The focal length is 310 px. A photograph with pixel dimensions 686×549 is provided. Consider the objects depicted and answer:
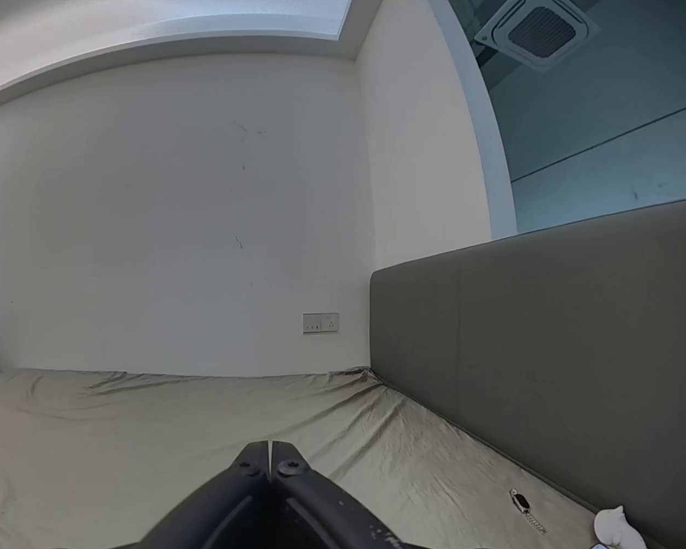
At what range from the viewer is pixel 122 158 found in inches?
50.81

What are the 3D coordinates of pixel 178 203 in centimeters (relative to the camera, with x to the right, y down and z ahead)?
(-79.4, -37.3, 136.2)

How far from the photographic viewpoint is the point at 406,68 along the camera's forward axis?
3.819 ft

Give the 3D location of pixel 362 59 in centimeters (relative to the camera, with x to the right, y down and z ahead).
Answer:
(18.1, -129.5, 161.3)

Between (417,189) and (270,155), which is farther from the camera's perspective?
(270,155)

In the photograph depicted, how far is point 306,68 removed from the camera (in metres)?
1.637

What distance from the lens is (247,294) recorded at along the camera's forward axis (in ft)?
4.647

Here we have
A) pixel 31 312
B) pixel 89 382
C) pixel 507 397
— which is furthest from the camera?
pixel 31 312

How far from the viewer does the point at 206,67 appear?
1.470m

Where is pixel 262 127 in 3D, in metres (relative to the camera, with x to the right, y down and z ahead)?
(-0.396, -0.801, 1.522)

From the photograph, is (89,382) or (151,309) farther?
(151,309)

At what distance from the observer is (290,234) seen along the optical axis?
4.932 ft

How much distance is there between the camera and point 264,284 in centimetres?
144.5

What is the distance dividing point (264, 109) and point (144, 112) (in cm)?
68.3

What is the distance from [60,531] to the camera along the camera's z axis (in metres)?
0.212

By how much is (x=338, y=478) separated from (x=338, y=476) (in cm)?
1.2

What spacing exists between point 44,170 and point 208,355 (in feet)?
4.872

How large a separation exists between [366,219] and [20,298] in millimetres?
1983

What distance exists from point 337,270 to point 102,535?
140.5 centimetres

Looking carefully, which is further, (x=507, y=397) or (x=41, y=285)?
(x=41, y=285)

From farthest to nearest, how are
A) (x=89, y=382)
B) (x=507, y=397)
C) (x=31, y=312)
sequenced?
1. (x=31, y=312)
2. (x=89, y=382)
3. (x=507, y=397)

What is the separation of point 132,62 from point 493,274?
85.42 inches

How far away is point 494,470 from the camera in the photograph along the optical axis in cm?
54.5
